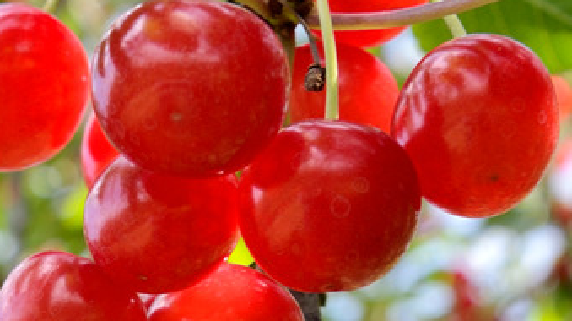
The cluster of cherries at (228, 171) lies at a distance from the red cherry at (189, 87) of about 1.1 cm.
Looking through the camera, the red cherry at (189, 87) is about 13.8 cm away.
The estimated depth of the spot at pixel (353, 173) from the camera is 14.0 cm.
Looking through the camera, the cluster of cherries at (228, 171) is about 14.4 cm away.
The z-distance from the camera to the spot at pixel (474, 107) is 14.7 cm.
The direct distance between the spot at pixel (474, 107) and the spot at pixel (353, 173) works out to 1.6 cm.
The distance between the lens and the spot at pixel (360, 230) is 14.0 cm.
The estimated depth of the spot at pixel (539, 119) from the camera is 15.0 cm.
